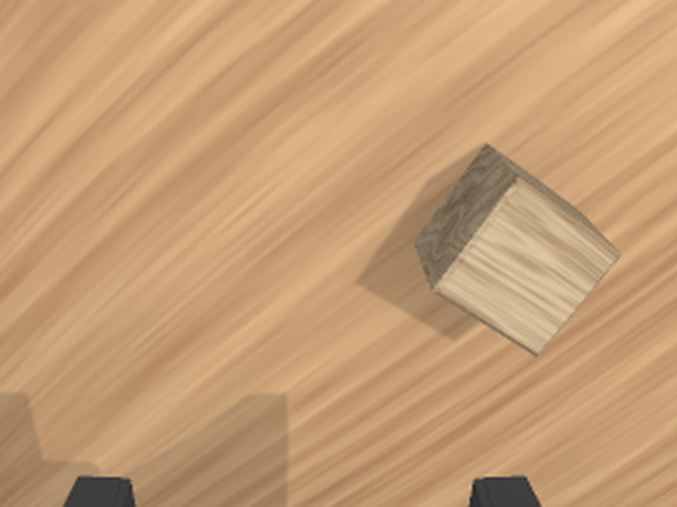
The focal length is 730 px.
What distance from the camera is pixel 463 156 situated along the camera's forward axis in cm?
19.2

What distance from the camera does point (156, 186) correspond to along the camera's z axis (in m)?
0.191

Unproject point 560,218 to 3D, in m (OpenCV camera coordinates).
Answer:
(0.051, -0.009, 0.163)

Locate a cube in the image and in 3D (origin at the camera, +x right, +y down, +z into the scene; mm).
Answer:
(513, 251), at (40, -1, 165)

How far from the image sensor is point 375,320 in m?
0.209

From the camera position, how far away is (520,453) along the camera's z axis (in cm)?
23.1

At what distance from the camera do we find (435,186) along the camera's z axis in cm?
19.5

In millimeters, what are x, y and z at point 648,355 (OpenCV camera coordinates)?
(100, 30, 218)

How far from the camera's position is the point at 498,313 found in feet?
0.563

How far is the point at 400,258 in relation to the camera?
7.96 inches

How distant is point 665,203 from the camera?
19.8cm
